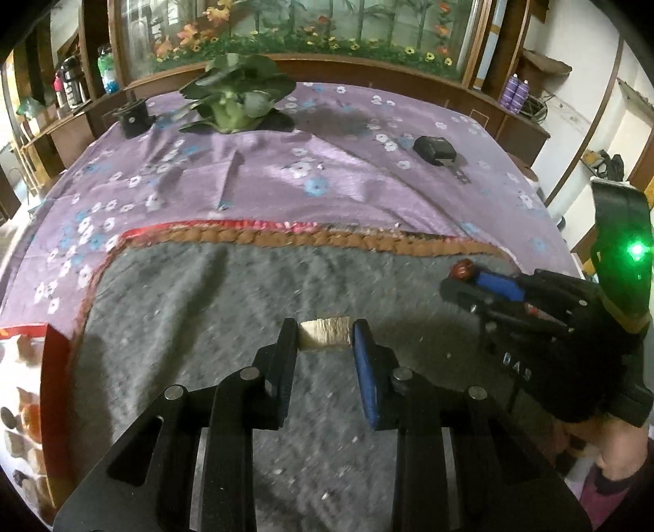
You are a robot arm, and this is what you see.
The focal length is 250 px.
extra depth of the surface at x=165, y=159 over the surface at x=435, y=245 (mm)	65
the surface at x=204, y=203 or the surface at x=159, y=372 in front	surface at x=159, y=372
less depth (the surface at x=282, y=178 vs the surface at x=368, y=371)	surface at x=368, y=371
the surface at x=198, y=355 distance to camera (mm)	138
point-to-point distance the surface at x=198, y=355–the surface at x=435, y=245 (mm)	196
